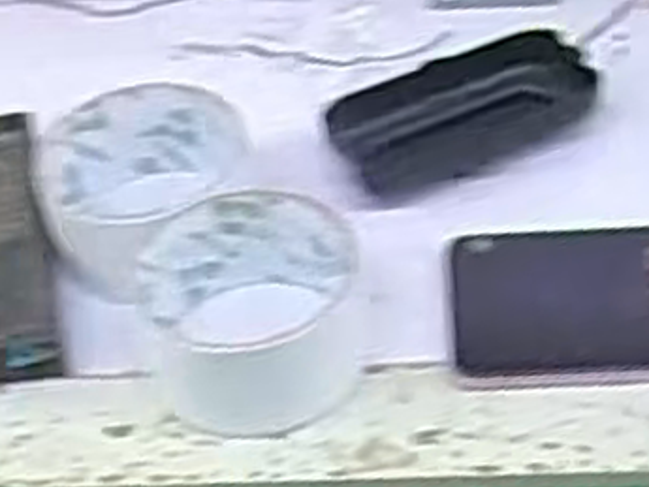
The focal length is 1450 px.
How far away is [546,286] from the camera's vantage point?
0.534 meters

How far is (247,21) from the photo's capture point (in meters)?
0.673

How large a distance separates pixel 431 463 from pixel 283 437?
0.175 feet

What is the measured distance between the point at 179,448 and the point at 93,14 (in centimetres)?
26.9

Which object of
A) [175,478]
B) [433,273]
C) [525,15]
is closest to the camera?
[175,478]

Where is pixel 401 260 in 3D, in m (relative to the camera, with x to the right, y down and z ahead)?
(0.029, 0.006, 0.551)

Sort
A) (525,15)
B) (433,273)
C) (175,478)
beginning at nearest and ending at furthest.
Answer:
1. (175,478)
2. (433,273)
3. (525,15)

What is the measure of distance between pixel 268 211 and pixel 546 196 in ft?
0.375

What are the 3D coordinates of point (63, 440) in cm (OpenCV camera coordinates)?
(-9.2, 6.9, 51.0)

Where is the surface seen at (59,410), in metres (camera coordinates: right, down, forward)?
(-0.095, 0.060, 0.520)

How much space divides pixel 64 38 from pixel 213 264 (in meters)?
0.187

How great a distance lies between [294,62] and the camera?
2.116 ft

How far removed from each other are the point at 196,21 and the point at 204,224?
0.174 m

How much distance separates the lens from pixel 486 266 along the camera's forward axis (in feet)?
1.780

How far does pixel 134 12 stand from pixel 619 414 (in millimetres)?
321

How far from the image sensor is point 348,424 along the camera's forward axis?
502mm

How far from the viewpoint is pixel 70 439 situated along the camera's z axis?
51.0cm

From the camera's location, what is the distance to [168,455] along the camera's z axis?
50.0 centimetres

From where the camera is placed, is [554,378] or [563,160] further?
[563,160]

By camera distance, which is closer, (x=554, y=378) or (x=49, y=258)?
(x=554, y=378)

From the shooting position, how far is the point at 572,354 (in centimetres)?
51.2

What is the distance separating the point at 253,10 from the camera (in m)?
0.676

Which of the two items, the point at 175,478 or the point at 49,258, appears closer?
the point at 175,478
